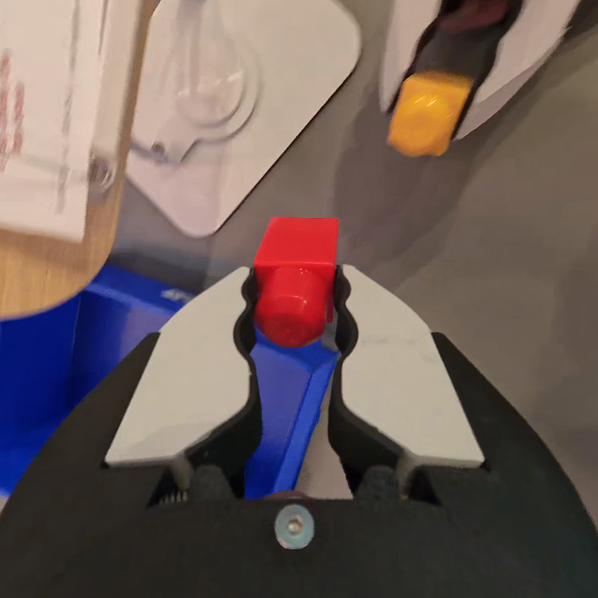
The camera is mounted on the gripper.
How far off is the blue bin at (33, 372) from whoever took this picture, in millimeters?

The camera is 332 mm from the blue bin at (33, 372).

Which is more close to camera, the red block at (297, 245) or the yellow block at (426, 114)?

Going with the red block.

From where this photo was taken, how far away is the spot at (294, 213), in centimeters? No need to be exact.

That's 30 cm.

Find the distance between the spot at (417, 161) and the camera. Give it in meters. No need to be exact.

It's roughly 0.27 m from the lens.

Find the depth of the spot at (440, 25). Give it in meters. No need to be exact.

Depth: 0.25 m.

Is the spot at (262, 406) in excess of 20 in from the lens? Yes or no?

No

